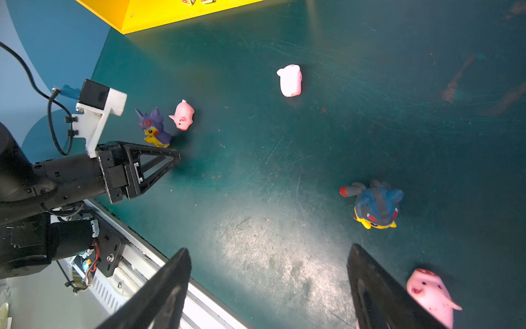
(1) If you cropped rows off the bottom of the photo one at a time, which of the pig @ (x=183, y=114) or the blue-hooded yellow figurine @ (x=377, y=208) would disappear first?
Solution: the blue-hooded yellow figurine
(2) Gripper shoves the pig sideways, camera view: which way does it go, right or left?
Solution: left
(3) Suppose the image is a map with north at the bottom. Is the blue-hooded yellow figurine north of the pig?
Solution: yes
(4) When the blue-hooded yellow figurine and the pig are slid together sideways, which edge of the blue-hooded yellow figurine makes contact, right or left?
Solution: left
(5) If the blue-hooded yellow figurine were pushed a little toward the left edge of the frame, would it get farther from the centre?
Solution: no
